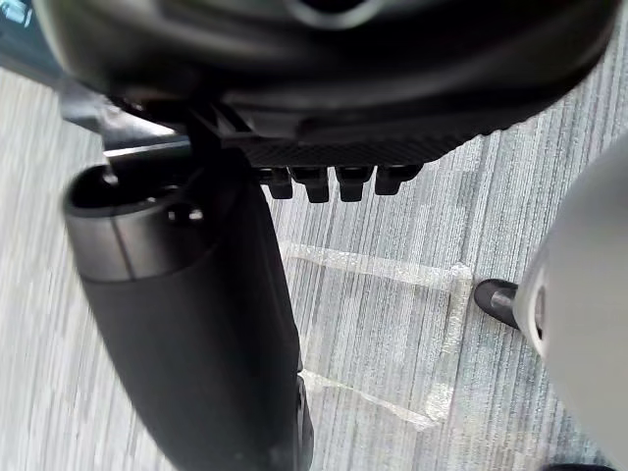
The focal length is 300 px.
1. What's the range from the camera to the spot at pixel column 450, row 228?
21.7 in
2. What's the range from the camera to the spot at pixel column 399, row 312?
22.6 in
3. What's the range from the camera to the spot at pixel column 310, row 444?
3.8 in
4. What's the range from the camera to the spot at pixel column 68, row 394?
40.4 in
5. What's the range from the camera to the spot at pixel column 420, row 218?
22.7 in
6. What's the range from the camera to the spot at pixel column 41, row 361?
45.3 in
